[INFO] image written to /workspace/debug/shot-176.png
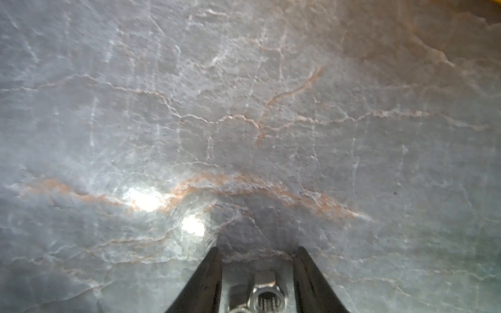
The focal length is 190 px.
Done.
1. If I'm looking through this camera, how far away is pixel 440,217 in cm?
9.1cm
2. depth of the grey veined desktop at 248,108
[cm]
8.6cm
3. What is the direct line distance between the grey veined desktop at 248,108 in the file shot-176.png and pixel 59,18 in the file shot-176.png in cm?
9.0cm
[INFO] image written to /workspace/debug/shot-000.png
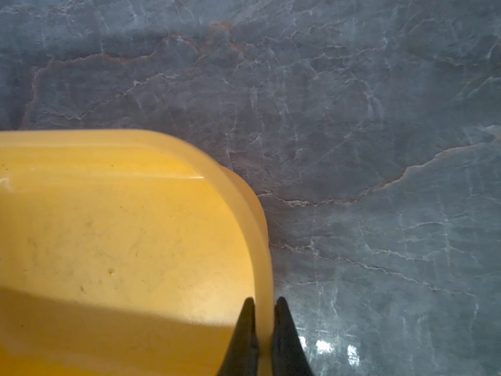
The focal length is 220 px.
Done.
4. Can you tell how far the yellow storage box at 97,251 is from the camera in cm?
16.2cm
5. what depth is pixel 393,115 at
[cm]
11.9cm
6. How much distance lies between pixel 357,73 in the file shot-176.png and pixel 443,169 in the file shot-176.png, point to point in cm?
6.2cm
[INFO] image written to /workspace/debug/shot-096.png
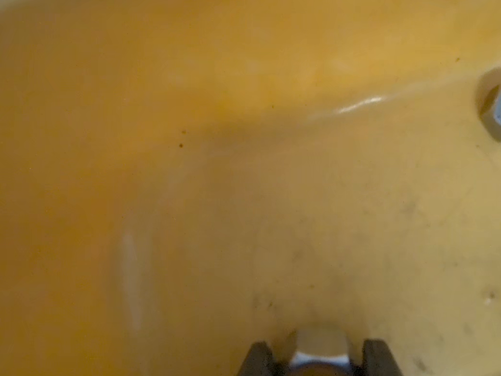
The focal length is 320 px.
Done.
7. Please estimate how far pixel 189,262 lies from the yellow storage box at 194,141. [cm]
3.5cm
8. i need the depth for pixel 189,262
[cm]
10.7cm
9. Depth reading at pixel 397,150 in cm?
9.7cm
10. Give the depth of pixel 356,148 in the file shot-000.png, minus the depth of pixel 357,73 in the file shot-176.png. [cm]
4.2cm
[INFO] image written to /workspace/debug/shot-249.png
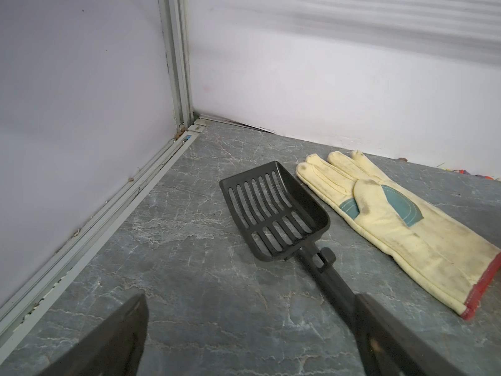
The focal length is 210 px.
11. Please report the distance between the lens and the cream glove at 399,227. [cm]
25.9cm
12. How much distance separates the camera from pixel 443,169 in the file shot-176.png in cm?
8.8cm
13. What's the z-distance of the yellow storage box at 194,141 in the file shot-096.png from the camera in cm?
10.0cm
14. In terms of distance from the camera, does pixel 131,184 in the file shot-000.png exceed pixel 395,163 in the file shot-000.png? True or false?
true
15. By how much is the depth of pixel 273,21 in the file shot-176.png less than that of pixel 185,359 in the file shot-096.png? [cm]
2.7cm
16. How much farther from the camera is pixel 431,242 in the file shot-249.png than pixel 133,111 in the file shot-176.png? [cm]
17.0cm
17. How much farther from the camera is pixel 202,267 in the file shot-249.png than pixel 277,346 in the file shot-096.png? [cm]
12.1cm
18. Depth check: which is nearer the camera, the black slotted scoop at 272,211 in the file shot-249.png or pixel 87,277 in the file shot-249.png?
pixel 87,277 in the file shot-249.png
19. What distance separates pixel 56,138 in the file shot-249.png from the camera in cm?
23.8cm
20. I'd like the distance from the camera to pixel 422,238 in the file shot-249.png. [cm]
26.0cm
